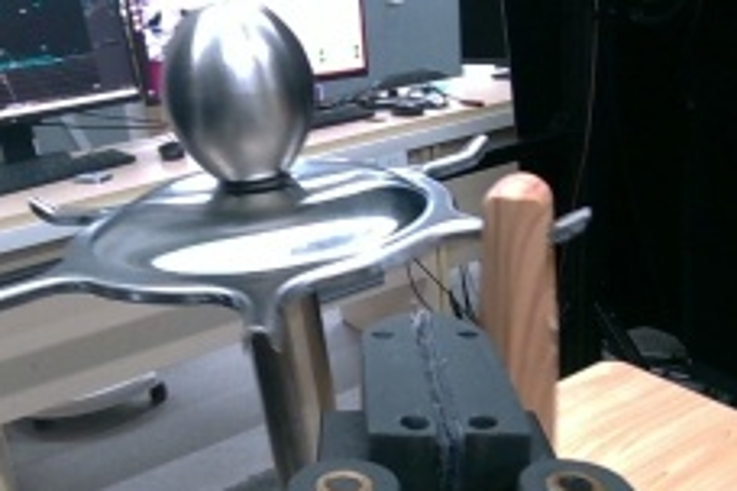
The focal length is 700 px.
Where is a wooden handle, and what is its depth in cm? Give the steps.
Pixel: (518, 321)
Opposite edges: (483, 306), (554, 306)
Span in the image = 554 − 483 = 71 px
Actual span ≈ 1.4 cm
Distance = focal length × actual span / span in the image = 700 × 1.4 / 71 = 13.8 cm
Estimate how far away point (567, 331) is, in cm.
166.8
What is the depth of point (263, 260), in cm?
13.2
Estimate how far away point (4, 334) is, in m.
1.387
